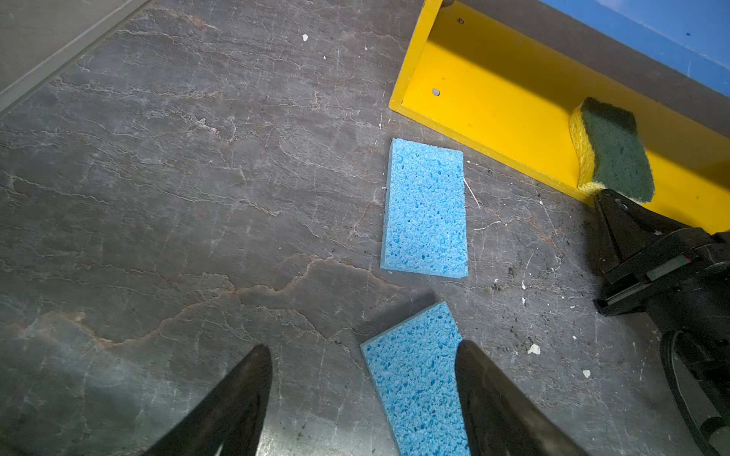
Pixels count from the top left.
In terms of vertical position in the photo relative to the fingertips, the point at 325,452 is further down.
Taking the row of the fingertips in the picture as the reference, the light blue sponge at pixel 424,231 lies above it.
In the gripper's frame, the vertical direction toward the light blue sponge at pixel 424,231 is down.
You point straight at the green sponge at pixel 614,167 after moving 268 millimetres right and 12 millimetres up.
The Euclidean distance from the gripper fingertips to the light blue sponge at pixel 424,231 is 152 millimetres.
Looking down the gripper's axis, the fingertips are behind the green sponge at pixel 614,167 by 197 millimetres.
